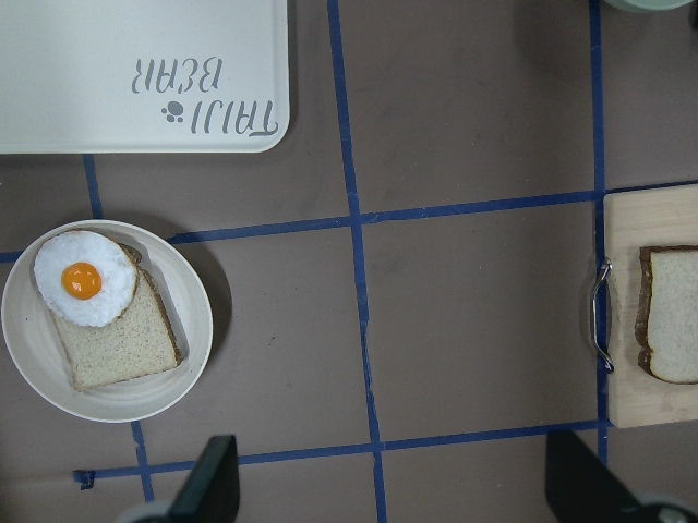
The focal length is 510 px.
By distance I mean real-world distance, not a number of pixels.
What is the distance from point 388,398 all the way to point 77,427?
325mm

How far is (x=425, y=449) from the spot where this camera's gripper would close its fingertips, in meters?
0.400

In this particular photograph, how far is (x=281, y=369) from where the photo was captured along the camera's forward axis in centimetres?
51.4

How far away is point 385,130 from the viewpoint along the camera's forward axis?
1.553ft

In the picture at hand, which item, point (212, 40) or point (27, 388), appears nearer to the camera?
point (212, 40)

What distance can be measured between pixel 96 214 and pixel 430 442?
405mm

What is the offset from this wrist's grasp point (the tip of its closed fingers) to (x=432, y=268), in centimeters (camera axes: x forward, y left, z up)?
(33.6, -6.8, 5.1)

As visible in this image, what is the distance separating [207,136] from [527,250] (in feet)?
1.060

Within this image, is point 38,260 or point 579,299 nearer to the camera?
point 38,260

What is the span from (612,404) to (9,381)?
61.9 cm

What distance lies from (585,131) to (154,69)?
402 millimetres

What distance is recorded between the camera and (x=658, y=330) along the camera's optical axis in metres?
0.481

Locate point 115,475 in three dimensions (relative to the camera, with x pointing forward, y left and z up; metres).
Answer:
(0.536, 0.250, -0.227)

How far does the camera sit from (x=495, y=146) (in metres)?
0.476

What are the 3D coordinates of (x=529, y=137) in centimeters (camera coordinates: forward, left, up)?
(47.5, -16.7, 11.6)

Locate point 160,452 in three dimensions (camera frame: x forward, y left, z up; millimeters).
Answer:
(531, 200, -201)

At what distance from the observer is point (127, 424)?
52.6 cm

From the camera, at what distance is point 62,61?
1.513 feet

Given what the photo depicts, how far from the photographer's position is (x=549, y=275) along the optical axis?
498 mm

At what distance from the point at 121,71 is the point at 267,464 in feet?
1.353

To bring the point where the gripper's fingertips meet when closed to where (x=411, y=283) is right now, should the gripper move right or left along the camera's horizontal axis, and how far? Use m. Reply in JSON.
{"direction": "right", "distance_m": 0.048}

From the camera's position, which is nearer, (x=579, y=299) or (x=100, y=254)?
(x=100, y=254)

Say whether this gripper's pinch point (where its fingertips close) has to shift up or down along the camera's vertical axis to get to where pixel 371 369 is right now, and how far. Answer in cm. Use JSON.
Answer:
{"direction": "down", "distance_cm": 5.2}

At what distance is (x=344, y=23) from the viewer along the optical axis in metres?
0.457

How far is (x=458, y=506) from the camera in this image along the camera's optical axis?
0.541 m
